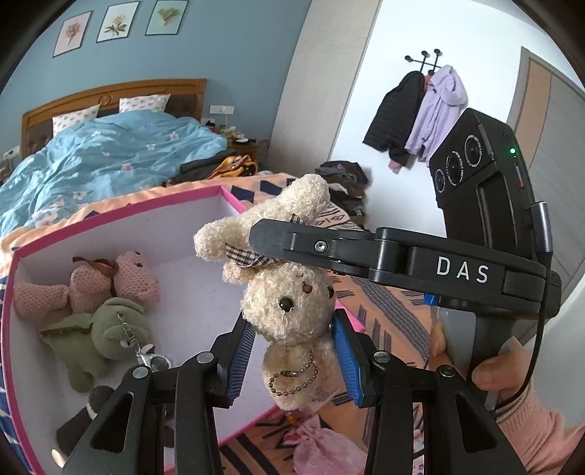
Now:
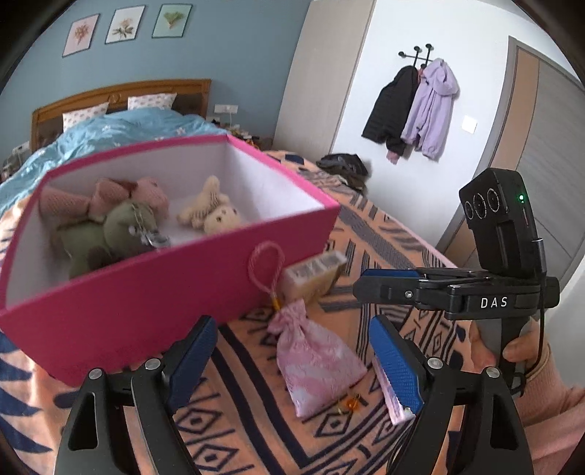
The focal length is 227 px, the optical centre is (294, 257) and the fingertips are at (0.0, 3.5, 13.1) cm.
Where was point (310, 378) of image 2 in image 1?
out of view
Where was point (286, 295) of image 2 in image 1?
[301, 412]
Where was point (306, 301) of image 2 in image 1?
[320, 412]
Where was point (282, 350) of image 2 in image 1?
[299, 462]
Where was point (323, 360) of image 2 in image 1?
[336, 468]
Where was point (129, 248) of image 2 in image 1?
[125, 356]
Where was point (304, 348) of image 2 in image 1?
[320, 461]
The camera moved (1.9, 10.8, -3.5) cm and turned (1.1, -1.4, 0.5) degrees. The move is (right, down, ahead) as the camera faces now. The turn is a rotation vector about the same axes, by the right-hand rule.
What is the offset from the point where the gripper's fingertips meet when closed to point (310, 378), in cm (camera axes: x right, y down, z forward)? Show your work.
Same point in image 1: out of view, so can't triangulate
Estimated depth ≈ 15.3 cm
Right of the camera ≈ 1.3 cm
Down from the camera ≈ 9.1 cm
Offset = (right, down, depth) - fingertips = (1.3, 9.1, 15.3) - (0.0, 3.5, 13.1) = (1.3, 5.6, 2.2) cm
Between the fingers? no
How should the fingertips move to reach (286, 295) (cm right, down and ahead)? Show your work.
Same point in image 1: (301, 412)
Lens distortion: too large to triangulate
Estimated depth ≈ 20.5 cm
Right of the camera = (x - centre x) · depth / focal length = (286 - 294) · 20.5 / 227 = -0.7 cm
Down from the camera = (y - centre y) · depth / focal length = (295 - 257) · 20.5 / 227 = 3.4 cm
Offset = (right, down, depth) - fingertips = (-0.7, 3.4, 20.5) - (0.0, 3.5, 13.1) = (-0.7, -0.1, 7.4) cm
Between the fingers? no
